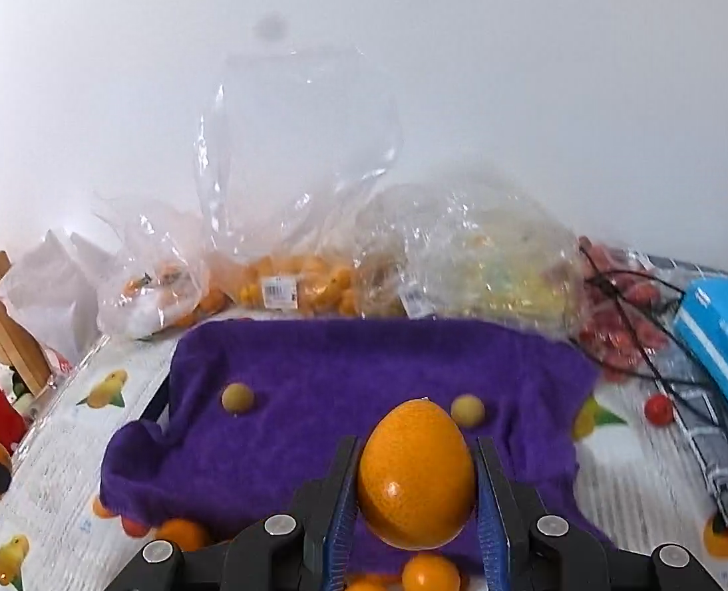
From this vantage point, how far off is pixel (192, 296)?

38.3 centimetres

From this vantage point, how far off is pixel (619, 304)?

32.7 centimetres

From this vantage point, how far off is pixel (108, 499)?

26.4 centimetres

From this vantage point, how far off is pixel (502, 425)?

27.8 centimetres

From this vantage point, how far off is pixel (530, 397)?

26.9 centimetres

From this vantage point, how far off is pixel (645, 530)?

18.6 centimetres

